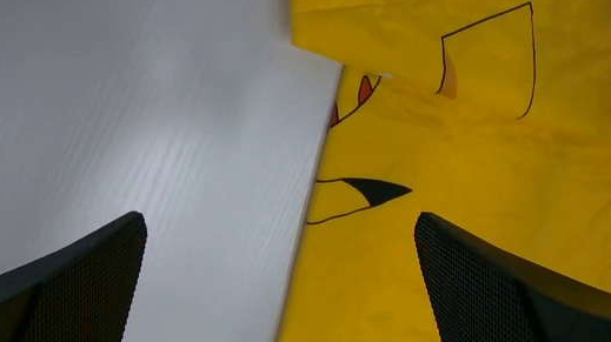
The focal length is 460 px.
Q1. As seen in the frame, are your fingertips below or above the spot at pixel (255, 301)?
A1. above

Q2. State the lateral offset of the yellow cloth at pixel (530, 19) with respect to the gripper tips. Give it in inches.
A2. right by 7.4 in

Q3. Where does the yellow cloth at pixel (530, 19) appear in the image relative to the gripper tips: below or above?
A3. above

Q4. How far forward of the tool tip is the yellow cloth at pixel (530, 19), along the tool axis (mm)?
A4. about 223 mm

